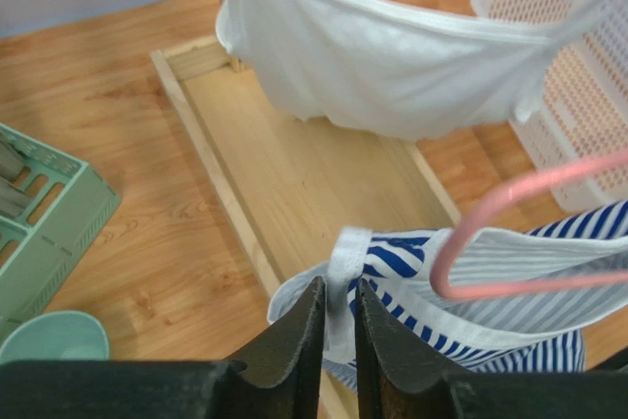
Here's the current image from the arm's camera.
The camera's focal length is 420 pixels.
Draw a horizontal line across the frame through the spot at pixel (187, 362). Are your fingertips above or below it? above
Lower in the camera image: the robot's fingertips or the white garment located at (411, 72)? the robot's fingertips
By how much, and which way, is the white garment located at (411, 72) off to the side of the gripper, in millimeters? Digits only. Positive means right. 49
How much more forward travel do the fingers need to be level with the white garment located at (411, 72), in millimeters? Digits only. 200
